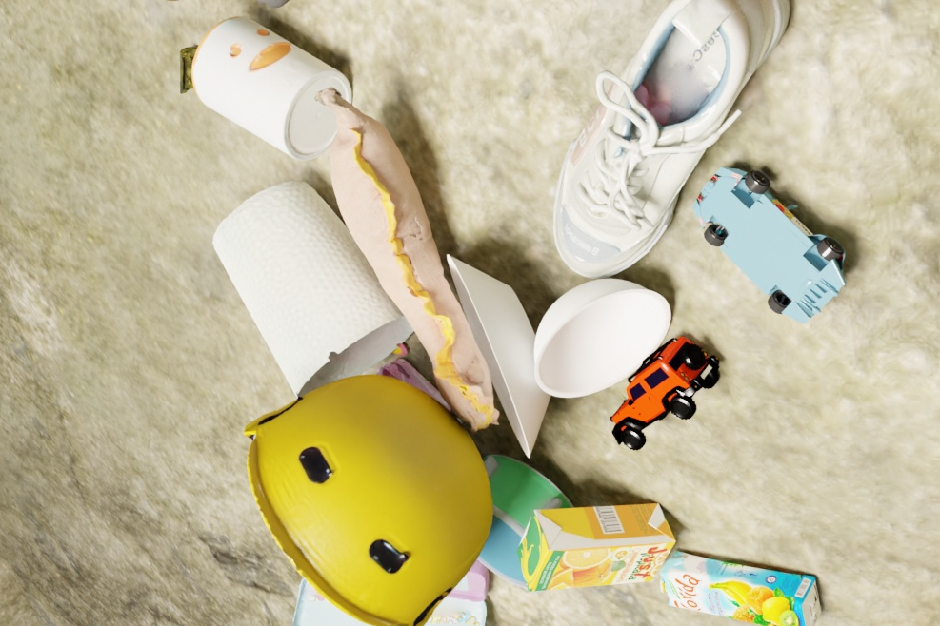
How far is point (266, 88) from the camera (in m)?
0.69
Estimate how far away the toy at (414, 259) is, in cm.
68.6
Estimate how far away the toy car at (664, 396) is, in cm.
65.4
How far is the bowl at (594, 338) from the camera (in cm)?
64.3
